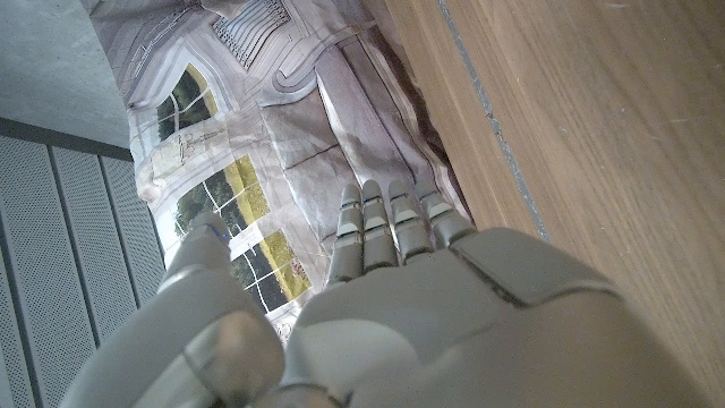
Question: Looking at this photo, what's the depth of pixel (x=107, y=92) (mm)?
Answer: About 1097 millimetres.

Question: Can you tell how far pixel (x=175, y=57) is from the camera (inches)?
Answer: About 28.0 inches.

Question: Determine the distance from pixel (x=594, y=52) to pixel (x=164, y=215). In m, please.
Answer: About 0.828 metres.

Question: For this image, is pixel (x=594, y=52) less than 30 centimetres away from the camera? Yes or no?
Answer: Yes.

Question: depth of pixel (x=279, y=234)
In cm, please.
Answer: About 59.3 centimetres.

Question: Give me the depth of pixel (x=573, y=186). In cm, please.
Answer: About 23.1 centimetres.

